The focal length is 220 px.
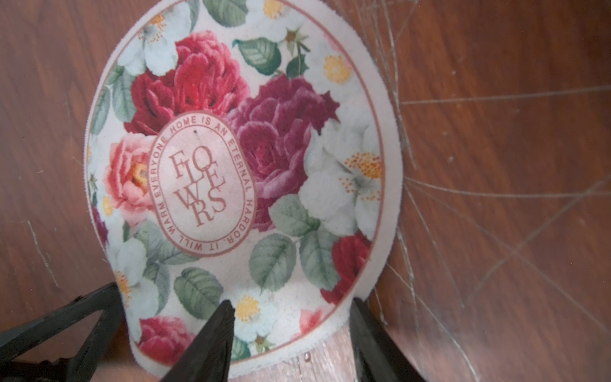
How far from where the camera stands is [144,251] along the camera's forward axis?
118 mm

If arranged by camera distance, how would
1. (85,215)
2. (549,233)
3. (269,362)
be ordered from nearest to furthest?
(549,233), (269,362), (85,215)

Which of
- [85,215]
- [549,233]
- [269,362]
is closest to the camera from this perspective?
[549,233]

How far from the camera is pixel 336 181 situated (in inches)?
3.72

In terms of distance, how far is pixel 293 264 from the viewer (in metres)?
0.098

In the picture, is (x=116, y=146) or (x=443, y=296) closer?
(x=443, y=296)

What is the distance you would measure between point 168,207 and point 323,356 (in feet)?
0.342

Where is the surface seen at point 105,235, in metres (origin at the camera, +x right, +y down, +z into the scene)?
(-0.121, 0.025, 0.125)

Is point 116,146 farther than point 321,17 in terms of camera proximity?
Yes

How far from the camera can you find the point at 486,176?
8.4cm

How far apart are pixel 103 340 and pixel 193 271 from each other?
3.39 inches

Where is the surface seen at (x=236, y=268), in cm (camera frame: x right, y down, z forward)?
(-3.4, 3.5, 10.5)

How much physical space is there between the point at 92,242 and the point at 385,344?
0.182m

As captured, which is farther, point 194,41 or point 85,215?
point 85,215

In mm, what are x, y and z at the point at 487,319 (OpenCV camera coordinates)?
(69, 46, 88)

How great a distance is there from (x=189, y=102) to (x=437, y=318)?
14.4 cm

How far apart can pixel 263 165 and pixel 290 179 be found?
0.014m

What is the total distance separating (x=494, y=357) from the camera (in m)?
0.089

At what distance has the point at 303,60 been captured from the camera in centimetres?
9.6

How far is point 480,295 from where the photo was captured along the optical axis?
0.088 metres

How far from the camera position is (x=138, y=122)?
0.377 feet

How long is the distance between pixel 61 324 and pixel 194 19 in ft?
0.568

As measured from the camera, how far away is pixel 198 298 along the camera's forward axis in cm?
11.0
